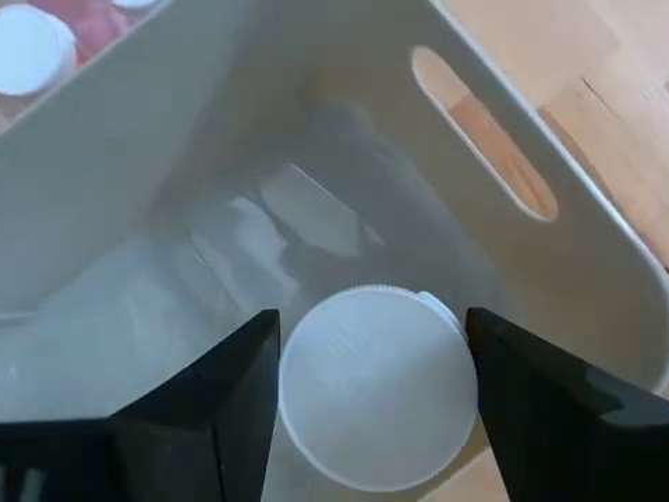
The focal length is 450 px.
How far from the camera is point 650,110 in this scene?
18.0 centimetres

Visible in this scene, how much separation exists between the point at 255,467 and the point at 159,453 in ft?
0.134

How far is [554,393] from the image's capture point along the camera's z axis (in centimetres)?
6.9

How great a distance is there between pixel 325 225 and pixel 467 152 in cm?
6.4

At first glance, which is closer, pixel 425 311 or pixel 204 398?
pixel 204 398

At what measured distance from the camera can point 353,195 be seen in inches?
7.21

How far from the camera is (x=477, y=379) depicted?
97mm

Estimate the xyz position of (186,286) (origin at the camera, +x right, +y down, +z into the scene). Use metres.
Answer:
(-0.061, 0.014, 0.184)

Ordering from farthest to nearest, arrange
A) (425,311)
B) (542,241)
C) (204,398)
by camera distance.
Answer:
(542,241) → (425,311) → (204,398)

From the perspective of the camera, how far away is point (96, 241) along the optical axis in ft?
0.569

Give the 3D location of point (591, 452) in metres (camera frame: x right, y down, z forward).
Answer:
(0.035, 0.027, 0.061)

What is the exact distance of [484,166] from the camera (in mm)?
180

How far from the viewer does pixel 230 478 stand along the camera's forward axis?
0.229ft

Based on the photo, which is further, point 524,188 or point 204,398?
point 524,188

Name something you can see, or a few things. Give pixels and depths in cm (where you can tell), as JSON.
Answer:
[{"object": "white bin", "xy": [579, 265]}, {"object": "white-capped medicine bottle", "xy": [372, 391], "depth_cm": 9.5}]

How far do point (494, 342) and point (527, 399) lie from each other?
0.047 ft

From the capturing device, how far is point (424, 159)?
18.2cm

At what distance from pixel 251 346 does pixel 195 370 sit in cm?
1.2
